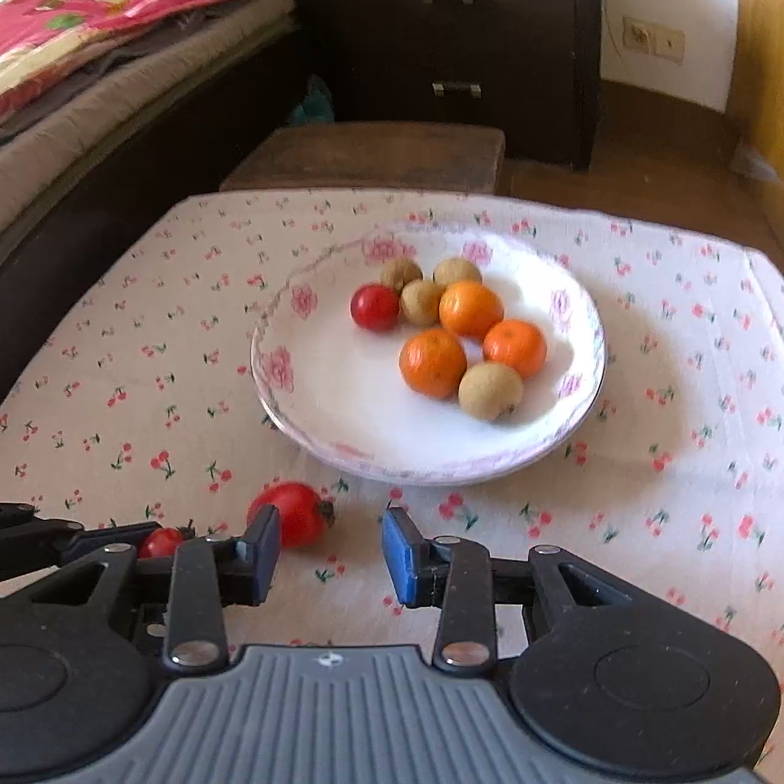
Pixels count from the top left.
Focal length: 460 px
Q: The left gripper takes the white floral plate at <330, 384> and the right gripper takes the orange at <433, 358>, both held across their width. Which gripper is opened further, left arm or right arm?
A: Left arm
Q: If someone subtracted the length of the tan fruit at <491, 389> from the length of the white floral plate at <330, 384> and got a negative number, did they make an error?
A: Yes
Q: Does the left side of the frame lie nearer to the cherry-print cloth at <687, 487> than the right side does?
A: No
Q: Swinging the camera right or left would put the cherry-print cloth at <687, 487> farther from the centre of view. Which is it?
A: Left
